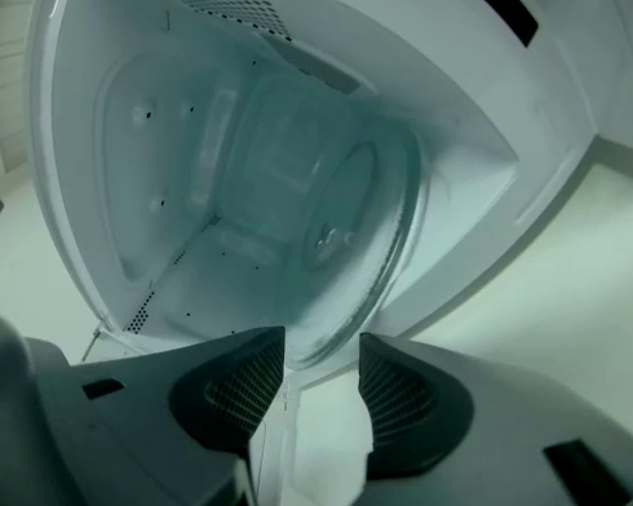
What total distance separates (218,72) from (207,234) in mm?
254

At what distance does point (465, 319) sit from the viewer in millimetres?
91

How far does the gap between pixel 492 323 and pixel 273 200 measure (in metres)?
0.333

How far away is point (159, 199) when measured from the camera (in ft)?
0.628

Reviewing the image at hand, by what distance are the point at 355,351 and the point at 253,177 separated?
0.980 feet

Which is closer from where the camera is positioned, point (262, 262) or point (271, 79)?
point (271, 79)

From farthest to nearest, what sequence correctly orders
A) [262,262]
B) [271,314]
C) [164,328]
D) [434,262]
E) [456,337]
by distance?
[262,262]
[271,314]
[164,328]
[456,337]
[434,262]

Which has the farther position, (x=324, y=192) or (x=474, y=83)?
(x=324, y=192)

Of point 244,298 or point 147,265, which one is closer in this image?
point 147,265

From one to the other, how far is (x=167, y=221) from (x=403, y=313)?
11.29 inches

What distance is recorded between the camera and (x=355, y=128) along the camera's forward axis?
0.783 feet

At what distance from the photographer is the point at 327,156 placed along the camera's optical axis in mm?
276

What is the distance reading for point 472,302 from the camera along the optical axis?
0.296ft

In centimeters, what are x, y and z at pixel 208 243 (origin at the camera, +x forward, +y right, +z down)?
(32.2, -19.0, -1.5)

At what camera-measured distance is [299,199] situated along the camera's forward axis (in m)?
0.328

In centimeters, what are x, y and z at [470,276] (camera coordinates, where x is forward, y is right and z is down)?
(7.3, 6.9, 1.2)

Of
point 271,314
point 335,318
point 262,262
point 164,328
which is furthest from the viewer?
point 262,262

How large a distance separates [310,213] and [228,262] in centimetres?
16.9

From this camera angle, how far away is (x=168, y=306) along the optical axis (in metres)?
0.219

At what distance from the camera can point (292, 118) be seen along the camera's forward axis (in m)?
0.244

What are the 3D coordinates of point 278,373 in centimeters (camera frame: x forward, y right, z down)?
(10.0, -2.2, 6.7)

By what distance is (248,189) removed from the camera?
322mm

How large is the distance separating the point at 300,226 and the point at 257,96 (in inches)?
8.89
